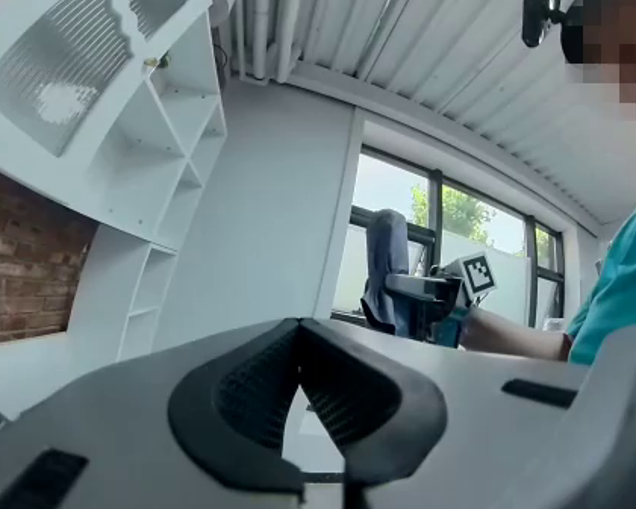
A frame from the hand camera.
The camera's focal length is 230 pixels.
how far past the point at (246, 199) is the point at (432, 109), depth-wise
Reply in plain English.
Answer: by 1.3 feet
Looking at this photo, what's the depth of the point at (286, 314)? Reply in plain English.
Answer: I'd estimate 4.4 feet.
how far behind the point at (130, 81), depth-wise, is the point at (317, 91)? Reply in plain English.
Answer: 4.1 feet, approximately.
I'd like the distance from the camera to the point at (320, 234). Reply in plain English.
Answer: It's about 4.8 feet away.
At what distance from the camera does the point at (299, 131) appear? Reply in plain English.
Answer: Its depth is about 4.9 feet.
